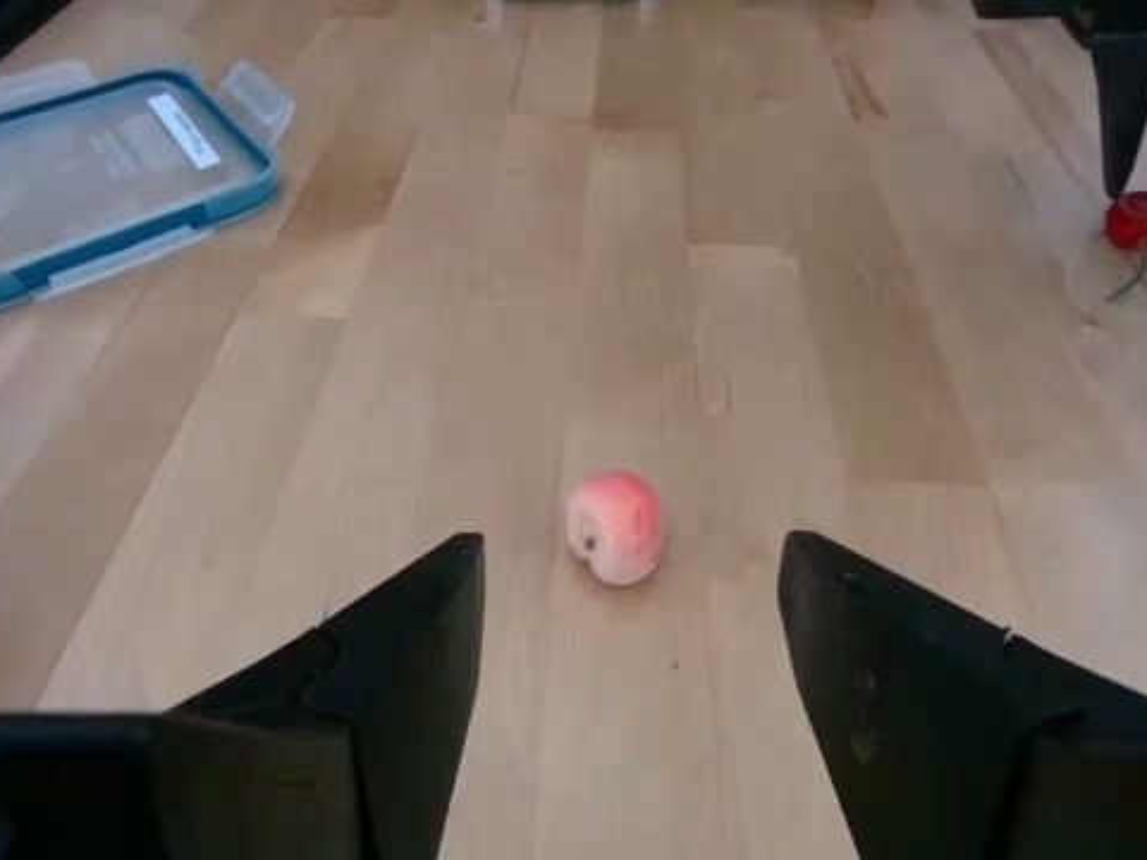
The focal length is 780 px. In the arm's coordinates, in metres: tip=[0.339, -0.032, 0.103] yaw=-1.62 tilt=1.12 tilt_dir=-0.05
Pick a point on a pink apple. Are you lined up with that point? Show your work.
Pink apple: pixel (615, 526)
Spot straight below the gripper: (594, 828)
Gap right in the picture ≈ 0.007 m
Gap up in the picture ≈ 0.072 m
Picture right, in the arm's axes = (cos(yaw), sin(yaw)) = (cos(-1.62), sin(-1.62)) = (-0.049, -0.999)
Picture up, in the arm's axes = (-sin(yaw), cos(yaw)) = (0.999, -0.049)
Move = gap right · picture right + gap up · picture up = 0.007 · (-0.049, -0.999) + 0.072 · (0.999, -0.049) = (0.072, -0.011) m
Target = tip + move = (0.339, -0.032) + (0.072, -0.011) = (0.411, -0.043) m
Length of the move = √(0.072² + (-0.011)²) = 0.073 m
Lined up (within 0.02 m)? 0.073 ≥ 0.02, so no
